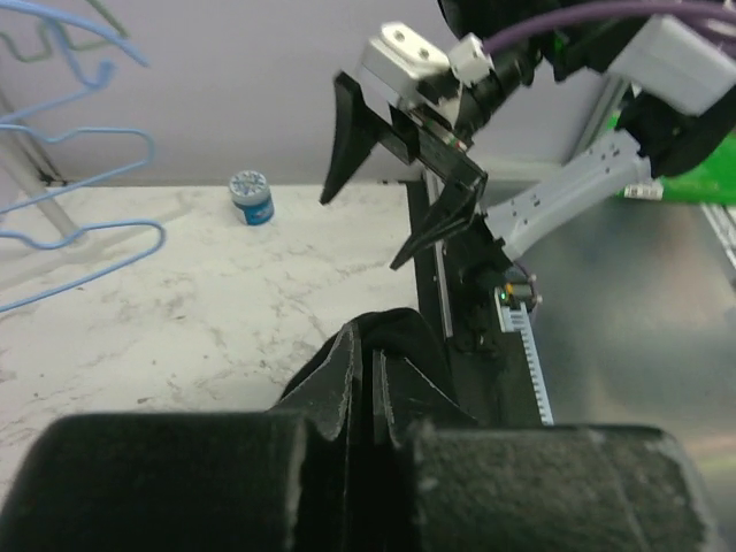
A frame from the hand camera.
**depth of the spot at (119, 133)**
~80.2 cm

**depth of the spot at (671, 107)**
~47.3 cm

**depth of the spot at (587, 351)**
~66.1 cm

**depth of the spot at (136, 328)**
~66.2 cm

**depth of the spot at (633, 331)**
~68.1 cm

**depth of the spot at (345, 405)**
~8.3 cm

